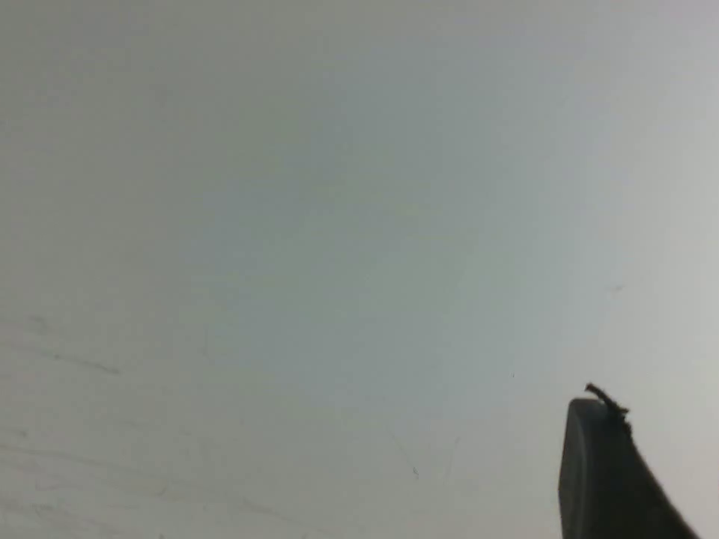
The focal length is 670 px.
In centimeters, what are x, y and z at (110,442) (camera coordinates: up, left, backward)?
(-13.6, 19.4, -54.8)

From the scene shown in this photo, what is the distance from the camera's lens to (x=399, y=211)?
554mm

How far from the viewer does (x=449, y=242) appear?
0.553 metres

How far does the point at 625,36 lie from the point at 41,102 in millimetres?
478

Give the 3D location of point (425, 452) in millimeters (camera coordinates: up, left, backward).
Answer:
(-149, -53, -547)

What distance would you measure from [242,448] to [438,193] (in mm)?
259

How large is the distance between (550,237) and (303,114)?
0.227 metres

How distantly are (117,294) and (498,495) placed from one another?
346mm

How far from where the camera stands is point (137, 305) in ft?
1.814

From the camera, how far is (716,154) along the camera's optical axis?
549 millimetres

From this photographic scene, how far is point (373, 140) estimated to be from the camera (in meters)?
0.557

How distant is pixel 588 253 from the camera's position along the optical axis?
550 mm

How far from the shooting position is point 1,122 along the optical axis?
56.3 centimetres

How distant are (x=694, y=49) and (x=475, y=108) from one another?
0.192 meters

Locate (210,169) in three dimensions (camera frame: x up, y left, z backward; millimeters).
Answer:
(81, 120, -558)

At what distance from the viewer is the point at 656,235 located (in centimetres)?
54.9

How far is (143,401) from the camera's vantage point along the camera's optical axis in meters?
0.549

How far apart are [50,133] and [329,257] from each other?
0.241 m
